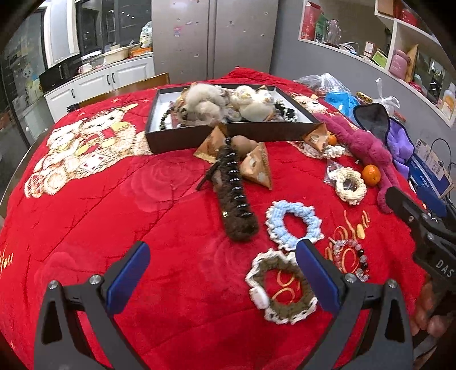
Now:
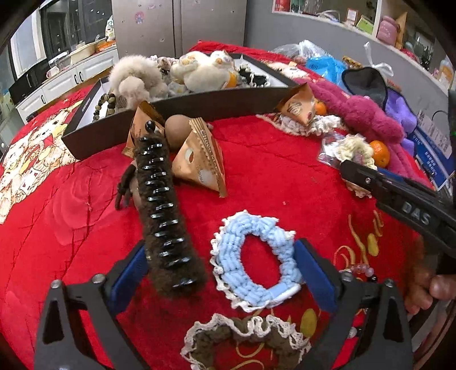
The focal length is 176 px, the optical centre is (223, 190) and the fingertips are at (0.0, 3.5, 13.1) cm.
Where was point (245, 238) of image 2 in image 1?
[286, 212]
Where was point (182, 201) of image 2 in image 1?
[245, 190]
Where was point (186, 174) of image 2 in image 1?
[250, 174]
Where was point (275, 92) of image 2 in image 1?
[303, 126]
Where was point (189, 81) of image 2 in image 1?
[244, 111]
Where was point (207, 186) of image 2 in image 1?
[261, 182]
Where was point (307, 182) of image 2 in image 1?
[318, 187]
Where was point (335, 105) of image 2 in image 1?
[344, 136]
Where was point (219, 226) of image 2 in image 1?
[270, 206]
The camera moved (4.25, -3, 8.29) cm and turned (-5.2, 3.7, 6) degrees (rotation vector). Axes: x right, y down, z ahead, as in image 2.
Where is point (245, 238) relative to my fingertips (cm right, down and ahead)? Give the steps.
In image 1: (286, 212)
Lens distortion: small
Without the rotation = (286, 212) rotated by (5.2, -3.7, -6) degrees = (274, 190)
Shift in y = 190 − 238 = -48 px
Pixels from centre = 190 − 190 = 0 px
Depth = (focal length × move down − pixels from centre × move ahead) / shift = (176 × (-3) − 0 × 8.29) / (-48) = (-528 − 0) / (-48) = -528 / (-48) = 11.0 cm
Right of the camera = (x − centre x) × depth / focal length = (245 − 223) × 11.0 / 176 = 1.4 cm
Down from the camera = (y − centre y) × depth / focal length = (238 − 190) × 11.0 / 176 = 3.0 cm
From the fingertips = (right, down, depth) − fingertips = (1.4, 3.0, 11.0) − (0.0, 3.5, 13.1) = (1.4, -0.5, -2.1) cm
Would the fingertips close on that exact spot? yes
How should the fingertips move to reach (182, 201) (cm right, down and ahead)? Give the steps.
In image 1: (245, 190)
Lens distortion: small
Without the rotation = (245, 190) rotated by (5.2, -3.7, -6) degrees = (233, 172)
Shift in x = 233 − 182 = 51 px
Pixels from centre = 233 − 223 = 10 px
Depth = (focal length × move right − pixels from centre × move ahead) / shift = (176 × 4.25 − 10 × 8.29) / 51 = (748 − 82.9) / 51 = 665.1 / 51 = 13.0 cm
Right of the camera = (x − centre x) × depth / focal length = (182 − 223) × 13.0 / 176 = -3.0 cm
Down from the camera = (y − centre y) × depth / focal length = (201 − 190) × 13.0 / 176 = 0.8 cm
From the fingertips = (right, down, depth) − fingertips = (-3.0, 0.8, 13.0) − (0.0, 3.5, 13.1) = (-3.0, -2.7, -0.1) cm
Would the fingertips close on that exact spot? no
